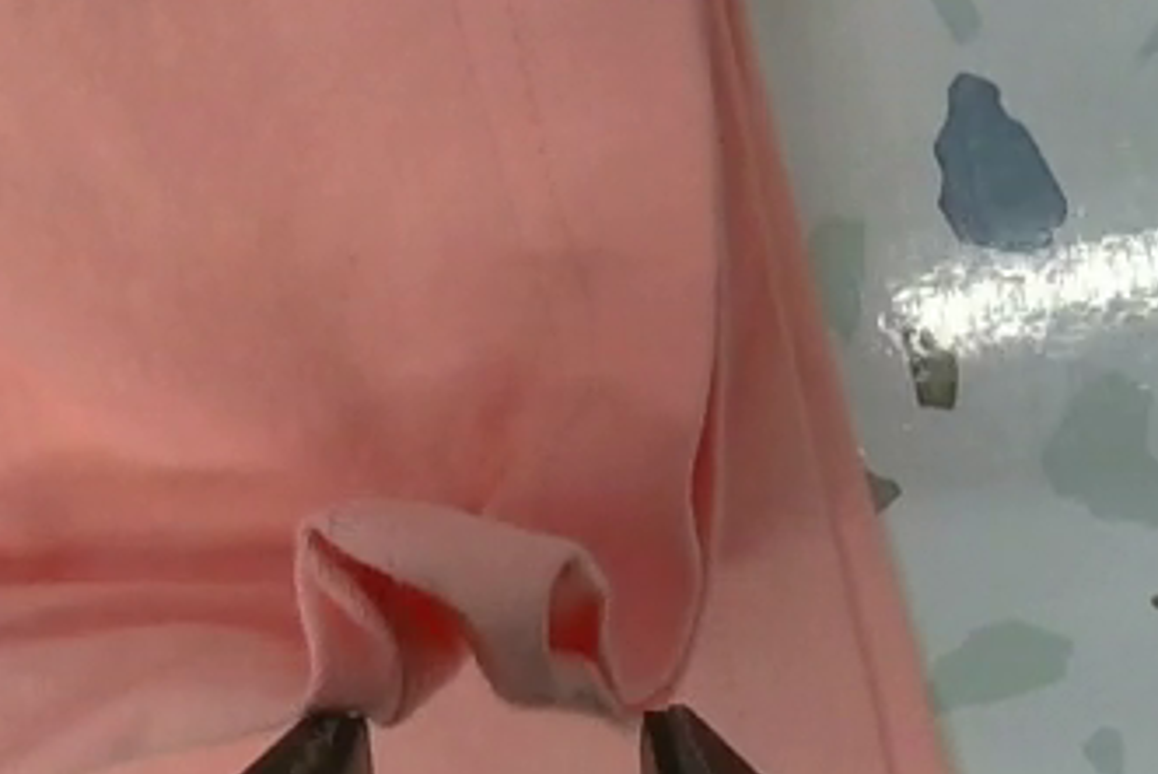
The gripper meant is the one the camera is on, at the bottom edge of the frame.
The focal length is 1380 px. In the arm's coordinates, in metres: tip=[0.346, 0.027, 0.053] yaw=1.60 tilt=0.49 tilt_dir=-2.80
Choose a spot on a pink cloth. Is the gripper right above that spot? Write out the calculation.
Pink cloth: at (155, 288)
Spot straight below the gripper: (524, 669)
Offset right in the image ≈ -0.046 m
Offset up in the image ≈ 0.041 m
Image right, in the arm's axes = (cos(yaw), sin(yaw)) = (cos(1.60), sin(1.60)) = (-0.029, 1.000)
Image up, in the arm's axes = (-sin(yaw), cos(yaw)) = (-1.000, -0.029)
Move = offset right * image right + offset up * image up = -0.046 * (-0.029, 1.000) + 0.041 * (-1.000, -0.029) = (-0.040, -0.047) m
New position = tip + move = (0.346, 0.027) + (-0.040, -0.047) = (0.306, -0.020) m
Length of the move = sqrt((-0.040)^2 + (-0.047)^2) = 0.062 m
Lined up (within 0.02 m)? 0.062 >= 0.02, so no
